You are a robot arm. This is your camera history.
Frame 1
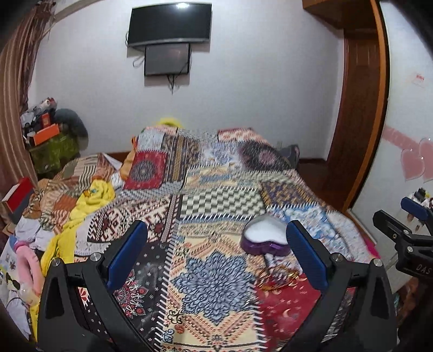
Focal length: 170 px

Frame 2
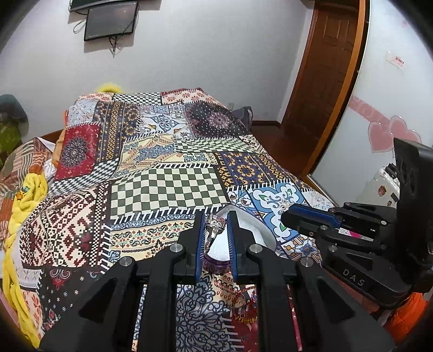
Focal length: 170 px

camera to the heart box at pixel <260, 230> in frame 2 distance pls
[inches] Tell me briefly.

It's about 8.8 in away.

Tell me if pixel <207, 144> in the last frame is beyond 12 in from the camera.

Yes.

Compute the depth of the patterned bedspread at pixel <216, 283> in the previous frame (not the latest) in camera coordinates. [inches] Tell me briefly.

It's 9.1 in away.

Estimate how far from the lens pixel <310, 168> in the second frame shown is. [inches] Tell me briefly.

47.8 in, roughly.

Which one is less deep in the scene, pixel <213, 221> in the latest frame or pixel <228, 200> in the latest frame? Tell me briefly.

The closer one is pixel <213, 221> in the latest frame.

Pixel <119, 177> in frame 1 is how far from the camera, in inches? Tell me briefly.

That's 26.7 in.

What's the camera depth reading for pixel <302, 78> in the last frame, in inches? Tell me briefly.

64.2 in or so.

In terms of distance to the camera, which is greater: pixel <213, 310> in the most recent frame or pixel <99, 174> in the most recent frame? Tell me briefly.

Pixel <99, 174> in the most recent frame is the farther one.

